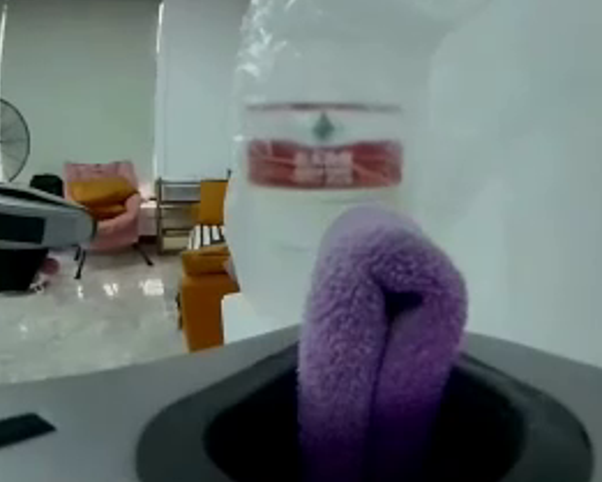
What's the distance from my viewpoint to the surface at (261, 254)? Answer in a sentence.
Answer: I'd say 46 cm.
Tell me the distance from the viewpoint to the surface at (174, 86). Answer in a sentence.
Answer: It's about 317 cm away.
How far is the surface at (174, 86) from the surface at (164, 116)? Answer in a sentence.
Answer: I get 30 cm.
Report the point-to-point distance between the surface at (222, 277) and the surface at (134, 130). Tell me briefly.
Answer: roughly 252 cm
Estimate the camera's range to the surface at (211, 217). Tell me briefly.
Answer: Estimated at 295 cm.
Find the depth of the surface at (310, 227). Tell me briefly.
Answer: 41 cm.
From the camera, how far is the surface at (222, 277)? Answer in a sentence.
Answer: The surface at (222, 277) sits about 153 cm away.
What distance is the surface at (134, 130) from the camera at? Tell me briefly.
Answer: Around 331 cm.
